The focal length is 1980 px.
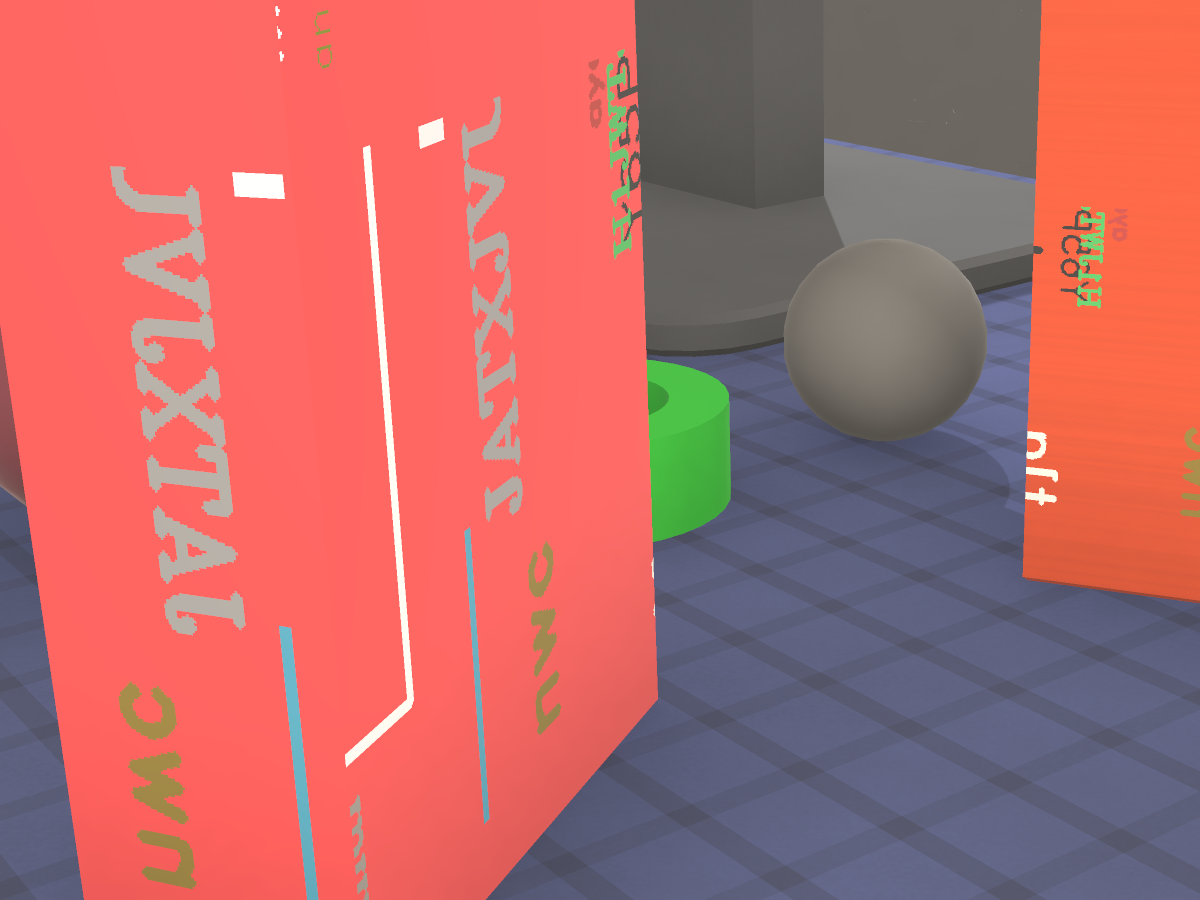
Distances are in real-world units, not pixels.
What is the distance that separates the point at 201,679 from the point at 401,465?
0.031 meters

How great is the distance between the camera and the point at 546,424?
24.3 cm

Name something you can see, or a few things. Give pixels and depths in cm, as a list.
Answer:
- ball (885,339): 37.0 cm

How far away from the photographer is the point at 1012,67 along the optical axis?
10.278 feet

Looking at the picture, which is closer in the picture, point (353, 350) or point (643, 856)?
point (353, 350)

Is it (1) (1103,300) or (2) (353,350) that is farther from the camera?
(1) (1103,300)

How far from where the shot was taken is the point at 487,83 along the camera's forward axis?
0.719ft

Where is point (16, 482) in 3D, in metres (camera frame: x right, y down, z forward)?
(-0.100, 0.006, 0.340)

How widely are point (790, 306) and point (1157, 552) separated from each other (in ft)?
0.330

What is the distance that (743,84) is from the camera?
0.544 metres

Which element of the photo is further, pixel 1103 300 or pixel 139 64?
pixel 1103 300

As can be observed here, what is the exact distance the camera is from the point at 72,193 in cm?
19.4

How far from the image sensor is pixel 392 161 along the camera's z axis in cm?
20.1

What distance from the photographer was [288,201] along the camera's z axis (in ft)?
0.606

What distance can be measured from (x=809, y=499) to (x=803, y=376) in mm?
29

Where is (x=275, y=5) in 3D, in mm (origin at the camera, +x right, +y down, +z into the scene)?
(-29, -40, 179)

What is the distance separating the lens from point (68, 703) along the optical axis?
21.7 cm
